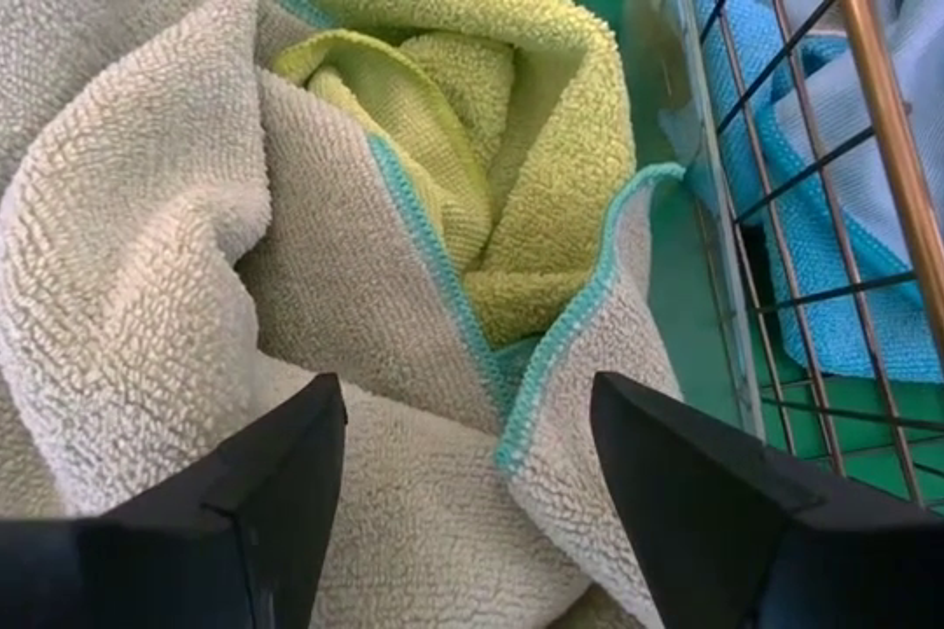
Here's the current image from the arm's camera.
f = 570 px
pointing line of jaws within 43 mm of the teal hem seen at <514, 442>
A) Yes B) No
A
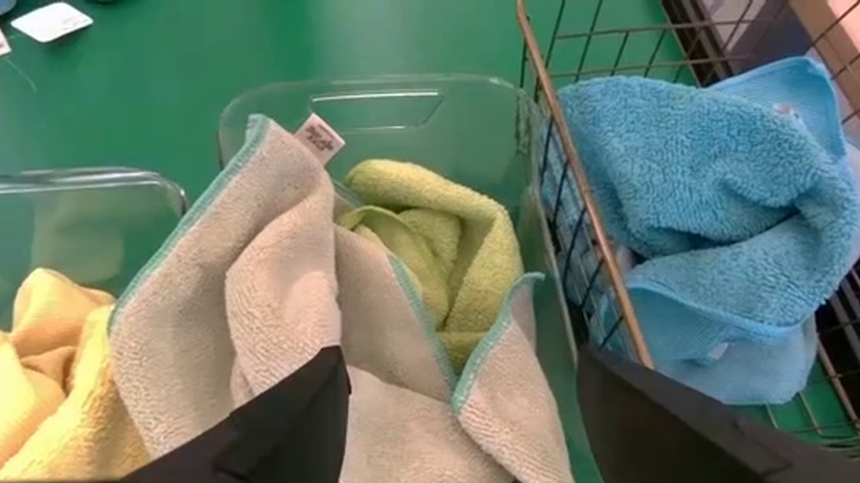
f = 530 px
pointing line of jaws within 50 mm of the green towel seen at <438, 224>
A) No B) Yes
B
